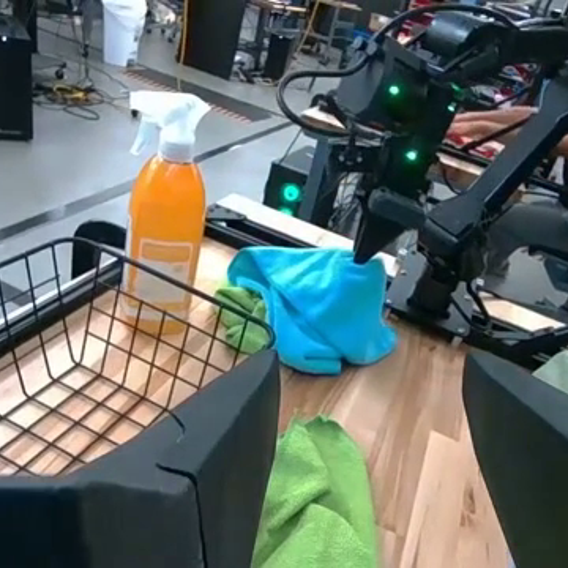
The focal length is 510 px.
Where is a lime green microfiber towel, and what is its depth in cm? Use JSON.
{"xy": [316, 529], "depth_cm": 37.4}
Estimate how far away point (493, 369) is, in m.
0.092
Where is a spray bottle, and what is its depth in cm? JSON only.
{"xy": [168, 188], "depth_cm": 49.6}
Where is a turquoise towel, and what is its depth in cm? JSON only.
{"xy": [322, 291], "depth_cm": 58.8}
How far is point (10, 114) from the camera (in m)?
3.027
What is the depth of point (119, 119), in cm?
387.1
